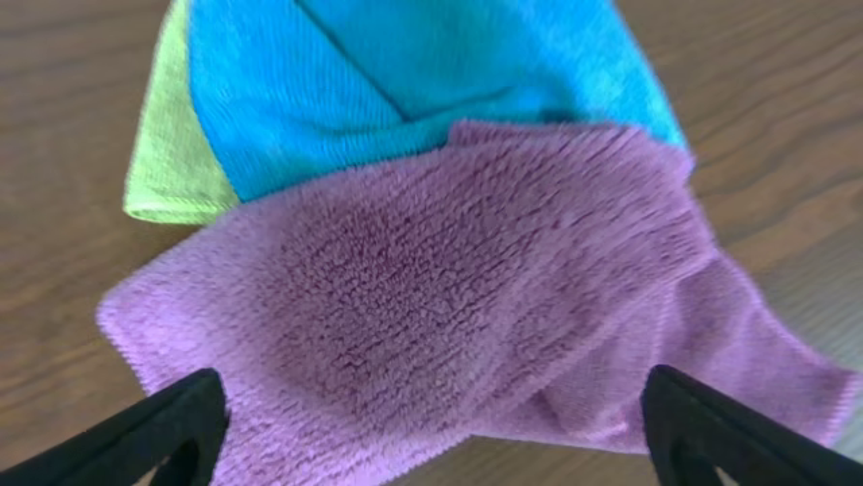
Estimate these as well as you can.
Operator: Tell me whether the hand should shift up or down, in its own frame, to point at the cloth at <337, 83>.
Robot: Up.
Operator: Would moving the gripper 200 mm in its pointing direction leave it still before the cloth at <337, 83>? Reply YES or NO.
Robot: NO.
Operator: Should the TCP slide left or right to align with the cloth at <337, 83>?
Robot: left
